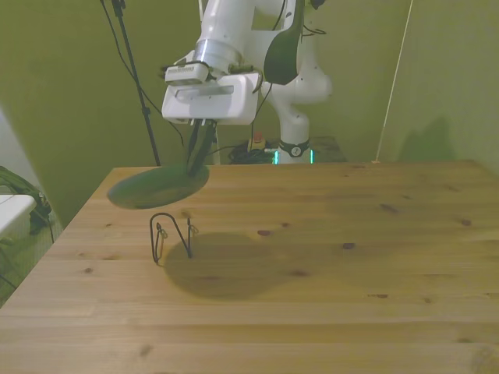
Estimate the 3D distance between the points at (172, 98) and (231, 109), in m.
0.149
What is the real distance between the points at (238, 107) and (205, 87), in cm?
9.2
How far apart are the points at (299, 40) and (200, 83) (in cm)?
20.1
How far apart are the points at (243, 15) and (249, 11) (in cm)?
2.0
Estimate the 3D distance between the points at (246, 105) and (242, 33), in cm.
15.1
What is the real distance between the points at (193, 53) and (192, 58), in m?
0.008
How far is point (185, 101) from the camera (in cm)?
53.4
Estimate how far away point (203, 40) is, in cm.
49.8
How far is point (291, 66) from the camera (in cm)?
56.7
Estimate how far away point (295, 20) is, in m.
0.591
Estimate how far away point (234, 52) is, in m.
0.501
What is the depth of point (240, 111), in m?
0.461
